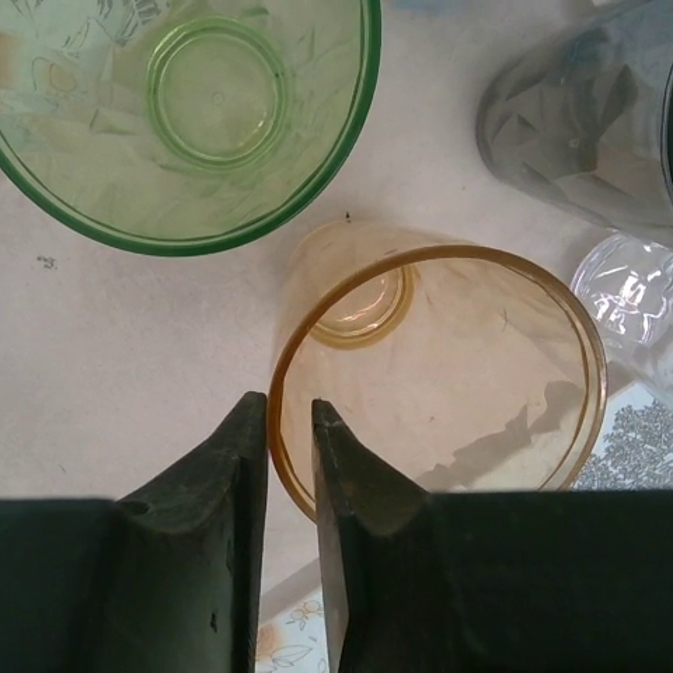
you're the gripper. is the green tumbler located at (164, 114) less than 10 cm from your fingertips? no
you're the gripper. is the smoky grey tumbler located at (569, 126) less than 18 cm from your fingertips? yes
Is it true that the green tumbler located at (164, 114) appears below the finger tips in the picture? no
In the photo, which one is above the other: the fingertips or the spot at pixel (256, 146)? the spot at pixel (256, 146)
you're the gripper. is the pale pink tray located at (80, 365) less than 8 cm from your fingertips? no
